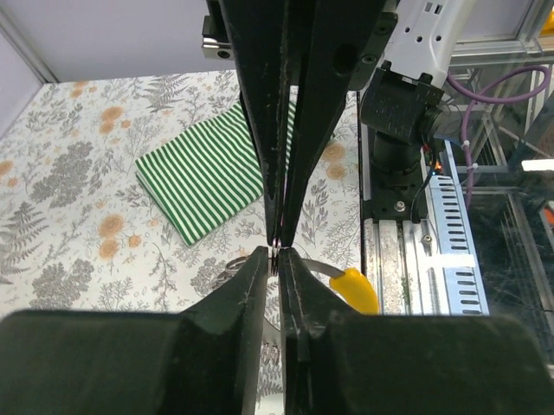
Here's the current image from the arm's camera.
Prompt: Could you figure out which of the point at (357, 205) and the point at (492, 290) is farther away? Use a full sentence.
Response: Between the point at (357, 205) and the point at (492, 290), the more distant from the lens is the point at (357, 205).

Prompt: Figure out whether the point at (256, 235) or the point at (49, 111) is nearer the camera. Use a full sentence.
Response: Measured from the camera, the closer of the point at (49, 111) and the point at (256, 235) is the point at (256, 235).

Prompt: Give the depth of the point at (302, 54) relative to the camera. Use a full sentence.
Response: The range from the camera to the point at (302, 54) is 4.0 in.

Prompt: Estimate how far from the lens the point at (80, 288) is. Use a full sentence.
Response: From where the picture was taken, the point at (80, 288) is about 17.8 in away.

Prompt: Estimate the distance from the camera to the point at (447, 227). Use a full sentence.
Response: The image puts the point at (447, 227) at a depth of 16.8 in.

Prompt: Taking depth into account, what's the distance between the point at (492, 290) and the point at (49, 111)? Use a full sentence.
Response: The distance separating the point at (492, 290) and the point at (49, 111) is roughly 33.6 in.

